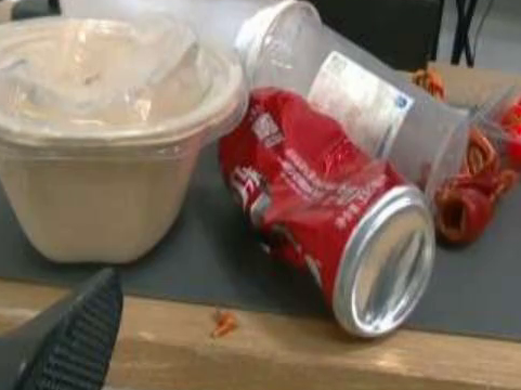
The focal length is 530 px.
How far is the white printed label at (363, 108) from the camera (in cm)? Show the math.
Actual size ≈ 5.7 cm
Opposite edges: (315, 79), (397, 129)
Apparent size = √((397 − 315)² + (129 − 79)²) = 96 px
Distance from the camera = focal length × actual size / apparent size = 530 × 5.7 / 96 = 31.5 cm
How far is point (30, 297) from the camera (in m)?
0.24
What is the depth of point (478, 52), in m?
2.86
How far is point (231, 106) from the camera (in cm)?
24.7
